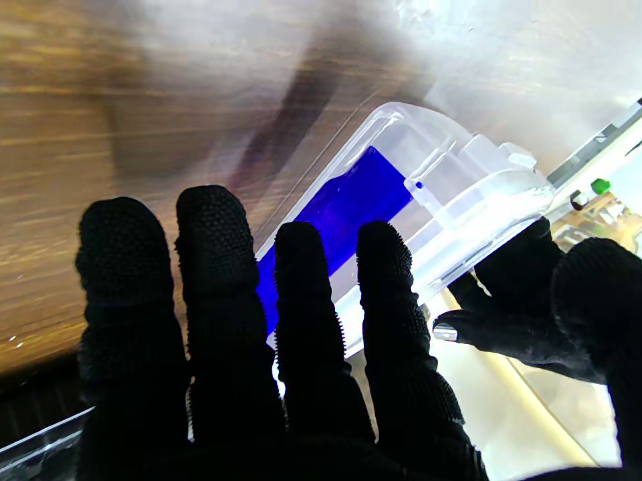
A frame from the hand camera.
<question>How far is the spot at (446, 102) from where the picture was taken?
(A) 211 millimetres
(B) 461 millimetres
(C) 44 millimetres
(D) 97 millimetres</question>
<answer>A</answer>
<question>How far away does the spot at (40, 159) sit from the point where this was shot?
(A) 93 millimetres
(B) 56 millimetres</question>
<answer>A</answer>
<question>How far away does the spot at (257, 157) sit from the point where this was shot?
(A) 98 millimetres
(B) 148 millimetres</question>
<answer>B</answer>
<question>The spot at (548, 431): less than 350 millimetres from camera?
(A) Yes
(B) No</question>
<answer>B</answer>
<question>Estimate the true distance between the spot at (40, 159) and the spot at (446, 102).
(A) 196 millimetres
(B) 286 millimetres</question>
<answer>A</answer>
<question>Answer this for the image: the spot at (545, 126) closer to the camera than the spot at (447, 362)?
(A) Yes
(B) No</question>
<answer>A</answer>
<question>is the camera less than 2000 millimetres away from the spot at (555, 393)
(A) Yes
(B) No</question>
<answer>A</answer>
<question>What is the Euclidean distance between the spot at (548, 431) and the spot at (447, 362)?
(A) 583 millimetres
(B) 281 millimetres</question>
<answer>B</answer>
